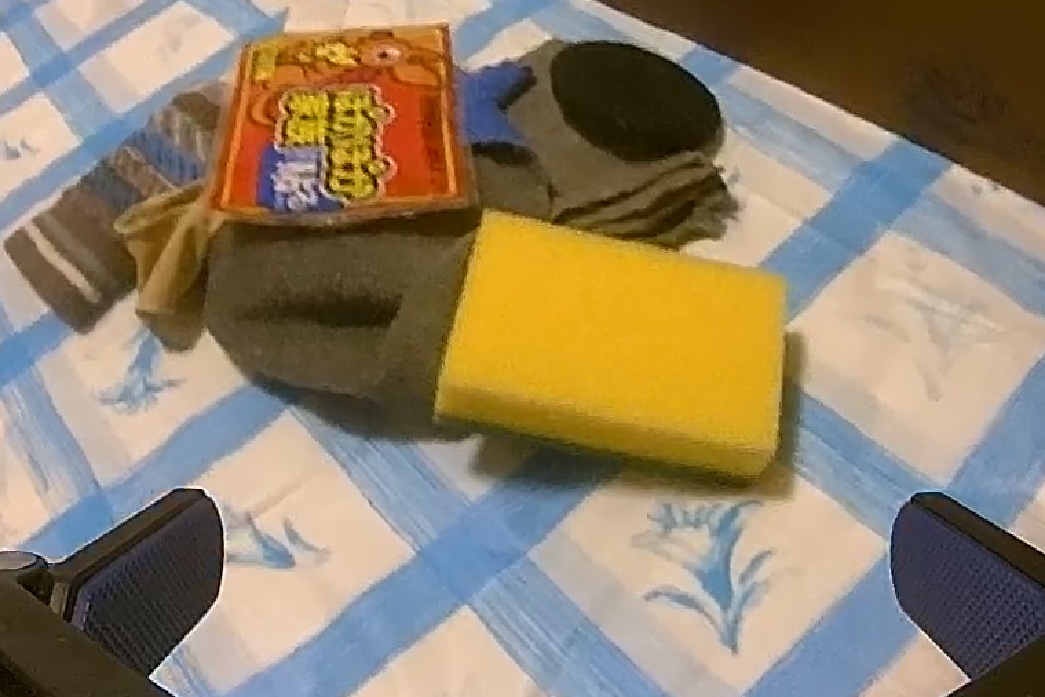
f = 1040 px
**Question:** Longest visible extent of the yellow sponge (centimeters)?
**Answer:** It's about 10.9 centimetres long.

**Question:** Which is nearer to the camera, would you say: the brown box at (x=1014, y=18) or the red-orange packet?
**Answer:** The brown box is closer to the camera.

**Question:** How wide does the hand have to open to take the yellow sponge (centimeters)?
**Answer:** Looks like 7.3 centimetres.

